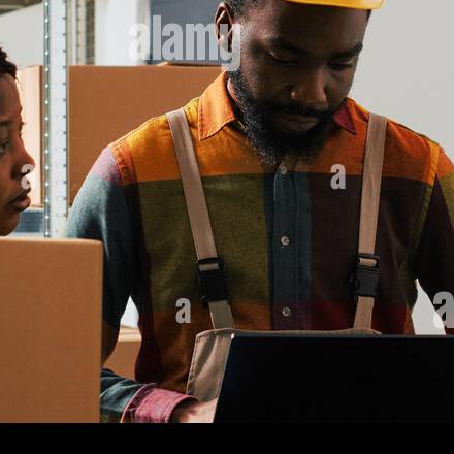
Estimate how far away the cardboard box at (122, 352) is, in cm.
309.6
